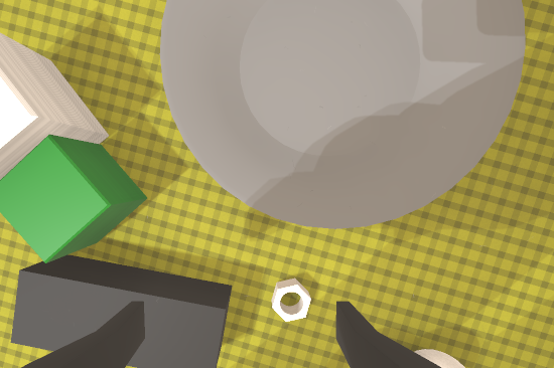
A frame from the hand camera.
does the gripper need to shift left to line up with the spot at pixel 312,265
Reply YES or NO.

NO

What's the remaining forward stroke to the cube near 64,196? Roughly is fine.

21 millimetres.

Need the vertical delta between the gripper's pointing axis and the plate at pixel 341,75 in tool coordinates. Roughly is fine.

It's 108 millimetres up.

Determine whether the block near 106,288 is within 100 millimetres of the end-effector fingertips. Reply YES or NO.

YES

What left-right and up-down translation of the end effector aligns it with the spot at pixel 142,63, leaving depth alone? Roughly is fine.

59 millimetres to the left and 117 millimetres up should do it.

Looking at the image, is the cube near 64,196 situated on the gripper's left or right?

The cube near 64,196? left.

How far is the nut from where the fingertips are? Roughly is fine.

66 millimetres.

